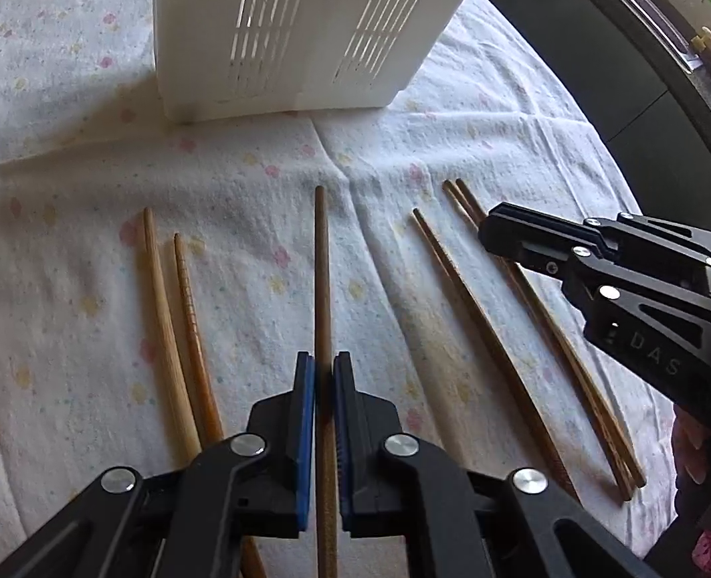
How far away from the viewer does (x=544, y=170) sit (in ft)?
0.87

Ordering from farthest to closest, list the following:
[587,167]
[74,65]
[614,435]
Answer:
[587,167], [614,435], [74,65]

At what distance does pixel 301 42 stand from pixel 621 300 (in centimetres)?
16.0

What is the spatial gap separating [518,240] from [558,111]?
0.23 m

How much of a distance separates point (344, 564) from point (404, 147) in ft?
0.69

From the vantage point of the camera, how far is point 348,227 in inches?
7.47

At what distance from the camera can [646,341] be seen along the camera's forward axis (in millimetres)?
102

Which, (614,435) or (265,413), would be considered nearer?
(265,413)

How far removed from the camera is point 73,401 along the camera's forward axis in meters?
0.12

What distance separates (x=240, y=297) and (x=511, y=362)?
133mm

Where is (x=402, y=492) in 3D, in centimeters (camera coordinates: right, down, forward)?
(1.0, 4.0, 7.4)

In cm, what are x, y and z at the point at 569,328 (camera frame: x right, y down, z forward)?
(12.8, 2.5, 22.3)

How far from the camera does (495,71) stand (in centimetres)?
29.3

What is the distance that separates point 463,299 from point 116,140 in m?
0.19

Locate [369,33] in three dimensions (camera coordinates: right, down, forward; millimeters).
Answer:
(8, -115, 161)

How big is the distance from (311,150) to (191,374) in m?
0.12

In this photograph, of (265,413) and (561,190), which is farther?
(561,190)

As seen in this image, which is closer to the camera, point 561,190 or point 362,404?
point 362,404

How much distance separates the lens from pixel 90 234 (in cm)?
14.6

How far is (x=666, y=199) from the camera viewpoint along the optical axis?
1.667ft

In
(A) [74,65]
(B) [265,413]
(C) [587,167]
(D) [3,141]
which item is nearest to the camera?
(B) [265,413]

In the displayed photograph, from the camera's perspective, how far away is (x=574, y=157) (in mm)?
286

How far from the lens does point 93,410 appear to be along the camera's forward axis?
127 millimetres
